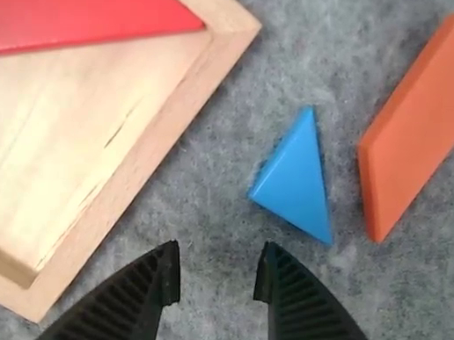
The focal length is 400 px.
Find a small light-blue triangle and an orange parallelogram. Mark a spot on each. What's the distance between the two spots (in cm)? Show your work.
Small light-blue triangle: at (289, 188), depth: about 12.9 cm
Orange parallelogram: at (422, 121), depth: about 12.5 cm
Offset across the image: about 4.6 cm
Depth offset = 12.9 - 12.5 = 0.4 cm
Distance = sqrt(offset across the image^2 + depth offset^2) = sqrt(4.6^2 + 0.4^2) = 4.6 cm
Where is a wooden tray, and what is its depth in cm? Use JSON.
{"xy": [40, 144], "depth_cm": 12.6}
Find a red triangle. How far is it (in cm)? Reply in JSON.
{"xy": [2, 17], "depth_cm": 11.0}
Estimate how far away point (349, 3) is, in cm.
12.4
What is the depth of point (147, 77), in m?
0.123
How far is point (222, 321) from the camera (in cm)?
14.9
